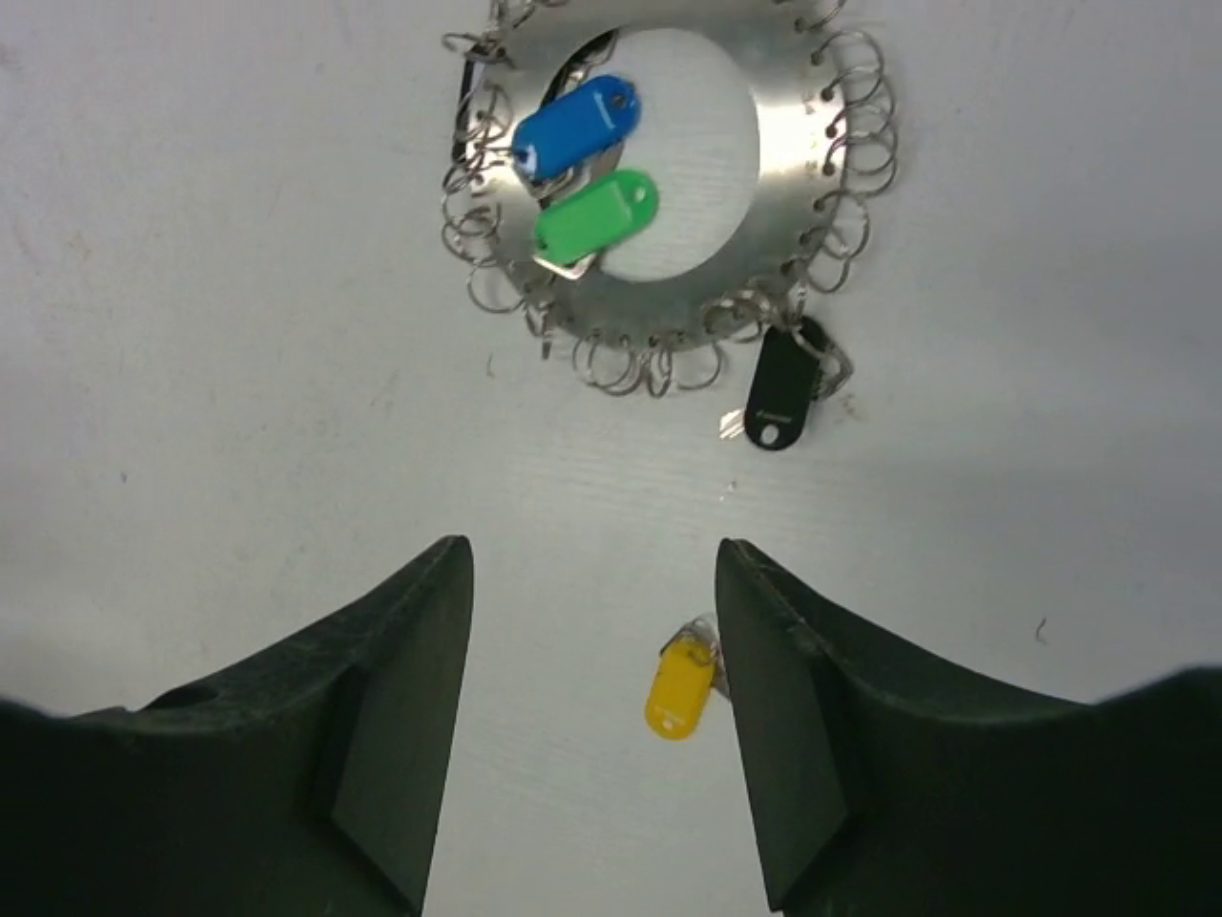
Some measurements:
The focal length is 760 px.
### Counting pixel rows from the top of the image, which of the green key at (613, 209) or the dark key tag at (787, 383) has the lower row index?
The green key.

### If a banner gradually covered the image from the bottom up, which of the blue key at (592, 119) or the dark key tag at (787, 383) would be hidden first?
The dark key tag.

